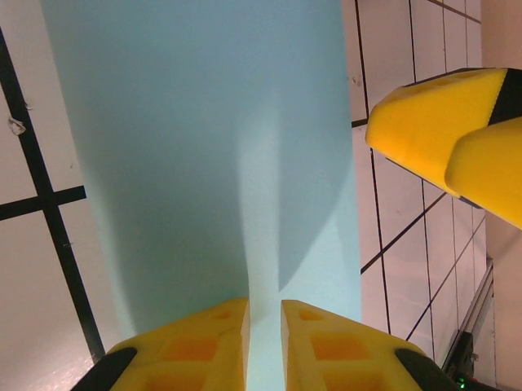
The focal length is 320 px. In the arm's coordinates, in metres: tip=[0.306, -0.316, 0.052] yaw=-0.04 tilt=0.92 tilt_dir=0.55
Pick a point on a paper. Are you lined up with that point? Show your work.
Paper: pixel (204, 147)
Where the gripper would land if lowered straight down: (185, 288)
Gap right in the image ~ 0.008 m
Gap up in the image ~ 0.054 m
Image right, in the arm's axes = (cos(yaw), sin(yaw)) = (cos(-0.04), sin(-0.04)) = (0.999, -0.040)
Image up, in the arm's axes = (-sin(yaw), cos(yaw)) = (0.040, 0.999)
Move = gap right * image right + gap up * image up = 0.008 * (0.999, -0.040) + 0.054 * (0.040, 0.999) = (0.010, 0.054) m
Goal = tip + move = (0.306, -0.316) + (0.010, 0.054) = (0.316, -0.262) m
Distance to move = sqrt(0.010**2 + 0.054**2) = 0.055 m
Lined up (within 0.02 m)? 0.055 >= 0.02, so no
